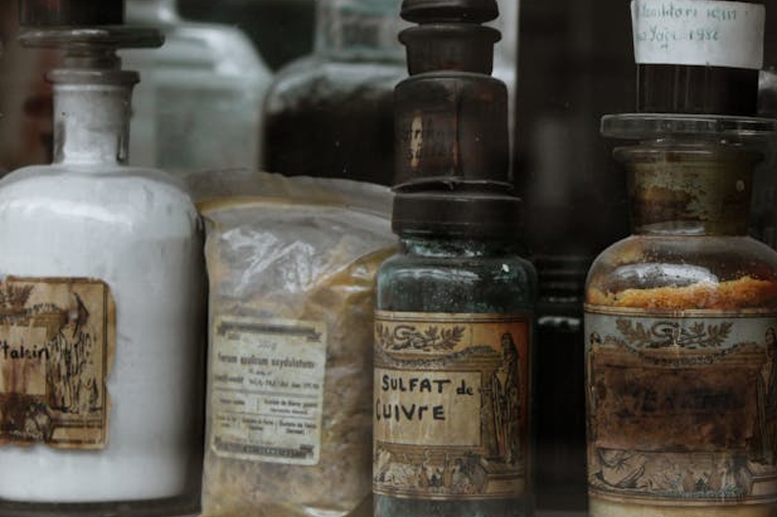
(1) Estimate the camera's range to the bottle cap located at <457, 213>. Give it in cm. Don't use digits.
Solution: one hundred six centimetres
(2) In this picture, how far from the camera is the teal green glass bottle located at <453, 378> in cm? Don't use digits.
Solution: one hundred five centimetres
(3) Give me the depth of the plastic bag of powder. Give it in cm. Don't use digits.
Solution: one hundred ten centimetres
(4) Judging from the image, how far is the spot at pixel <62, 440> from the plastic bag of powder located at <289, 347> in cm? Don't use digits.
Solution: eleven centimetres
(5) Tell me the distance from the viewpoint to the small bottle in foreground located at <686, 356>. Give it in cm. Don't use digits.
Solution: one hundred centimetres
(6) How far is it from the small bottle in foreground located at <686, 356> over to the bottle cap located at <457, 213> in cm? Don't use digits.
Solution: twelve centimetres
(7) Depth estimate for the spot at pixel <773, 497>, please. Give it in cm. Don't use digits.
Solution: one hundred two centimetres
